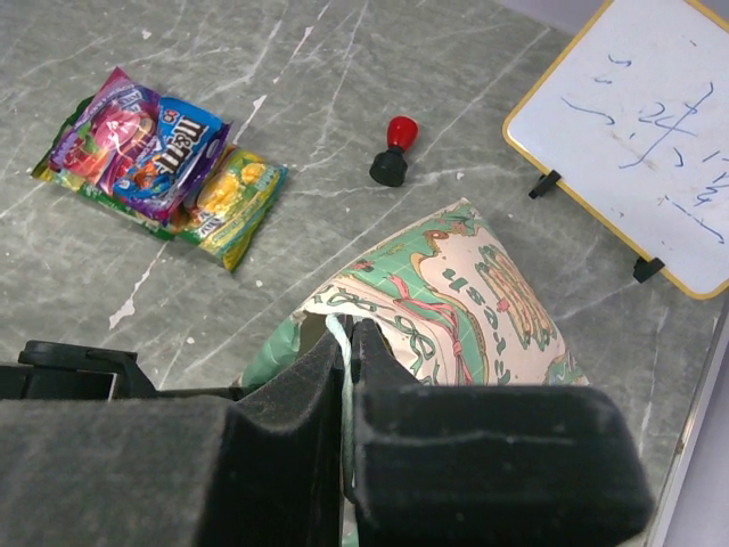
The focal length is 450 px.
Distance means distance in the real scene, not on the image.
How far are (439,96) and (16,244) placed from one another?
526 mm

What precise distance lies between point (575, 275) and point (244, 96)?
45.3cm

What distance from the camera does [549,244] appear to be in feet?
1.712

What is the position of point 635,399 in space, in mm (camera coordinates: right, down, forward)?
(286, 141, 484)

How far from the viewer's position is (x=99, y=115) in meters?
0.473

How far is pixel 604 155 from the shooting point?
489 mm

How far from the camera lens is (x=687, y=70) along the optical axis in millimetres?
451

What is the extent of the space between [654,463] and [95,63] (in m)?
0.802

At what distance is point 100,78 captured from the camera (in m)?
0.552

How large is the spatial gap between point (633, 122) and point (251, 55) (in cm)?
45.9

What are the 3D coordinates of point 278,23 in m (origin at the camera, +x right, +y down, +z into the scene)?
(-0.123, -0.321, 0.579)

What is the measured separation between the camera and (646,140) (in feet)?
1.555

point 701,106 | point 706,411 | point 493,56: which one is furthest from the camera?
point 493,56

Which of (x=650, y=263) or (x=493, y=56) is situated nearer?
(x=650, y=263)

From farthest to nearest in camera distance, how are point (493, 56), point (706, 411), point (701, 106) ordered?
point (493, 56) > point (706, 411) > point (701, 106)

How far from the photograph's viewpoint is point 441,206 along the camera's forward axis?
20.78 inches

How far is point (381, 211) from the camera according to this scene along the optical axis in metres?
0.524

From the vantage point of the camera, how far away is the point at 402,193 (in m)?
0.530

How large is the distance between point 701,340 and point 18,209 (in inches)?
31.27

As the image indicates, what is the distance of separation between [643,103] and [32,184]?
2.263ft

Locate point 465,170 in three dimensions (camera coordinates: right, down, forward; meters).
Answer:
(0.111, -0.120, 0.540)

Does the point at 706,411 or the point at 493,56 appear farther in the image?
the point at 493,56
